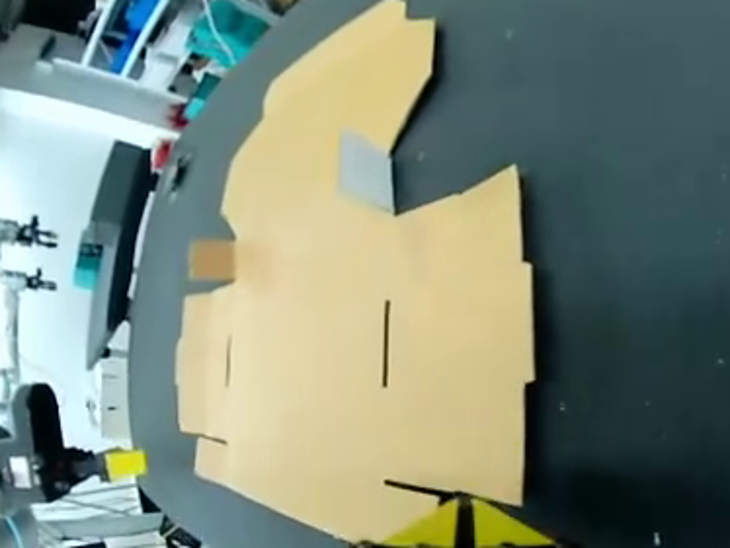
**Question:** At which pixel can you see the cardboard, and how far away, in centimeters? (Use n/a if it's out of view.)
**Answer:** [356, 353], 22 cm

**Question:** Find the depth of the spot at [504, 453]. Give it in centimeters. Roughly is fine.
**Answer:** 14

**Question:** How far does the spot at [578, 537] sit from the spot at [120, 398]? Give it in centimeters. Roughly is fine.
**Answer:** 290

